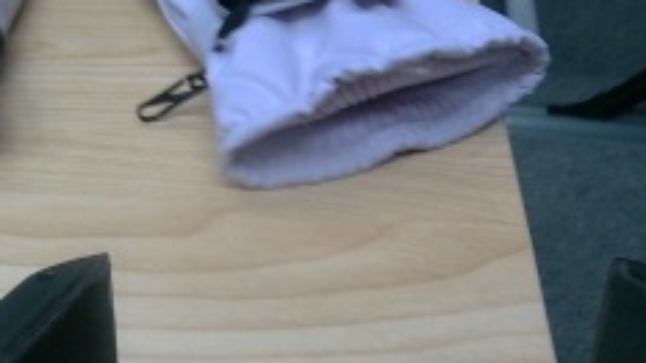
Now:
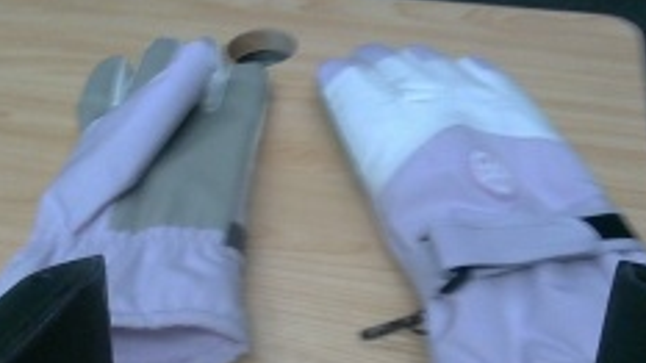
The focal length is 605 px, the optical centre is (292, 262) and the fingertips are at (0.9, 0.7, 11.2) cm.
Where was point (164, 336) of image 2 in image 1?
out of view
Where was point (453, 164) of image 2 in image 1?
out of view
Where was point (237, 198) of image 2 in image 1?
out of view
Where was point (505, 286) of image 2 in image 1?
[295, 28]
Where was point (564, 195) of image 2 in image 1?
out of view
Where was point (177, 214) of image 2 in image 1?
out of view
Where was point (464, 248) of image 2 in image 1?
out of view
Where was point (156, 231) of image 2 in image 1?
out of view
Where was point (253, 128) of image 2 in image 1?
out of view
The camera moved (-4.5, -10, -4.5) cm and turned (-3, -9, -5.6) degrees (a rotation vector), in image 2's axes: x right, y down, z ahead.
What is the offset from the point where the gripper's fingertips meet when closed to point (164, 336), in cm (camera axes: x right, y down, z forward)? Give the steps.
Match in image 1: out of view, so can't triangulate
Estimated depth ≈ 24.3 cm
Right of the camera = (x − centre x) × depth / focal length = (164 − 292) × 24.3 / 605 = -5.1 cm
Down from the camera = (y − centre y) × depth / focal length = (336 − 262) × 24.3 / 605 = 3.0 cm
From the fingertips = (right, down, depth) − fingertips = (-5.1, 3.0, 24.3) − (0.9, 0.7, 11.2) = (-6.0, 2.3, 13.1) cm
Is that point where the fingertips would close? no
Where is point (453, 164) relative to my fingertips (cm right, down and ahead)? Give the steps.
Match in image 1: out of view, so can't triangulate
Estimated depth ≈ 28.0 cm
Right of the camera = (x − centre x) × depth / focal length = (453 − 292) × 28.0 / 605 = 7.5 cm
Down from the camera = (y − centre y) × depth / focal length = (164 − 262) × 28.0 / 605 = -4.5 cm
From the fingertips = (right, down, depth) − fingertips = (7.5, -4.5, 28.0) − (0.9, 0.7, 11.2) = (6.6, -5.2, 16.8) cm
Is that point where the fingertips would close? no
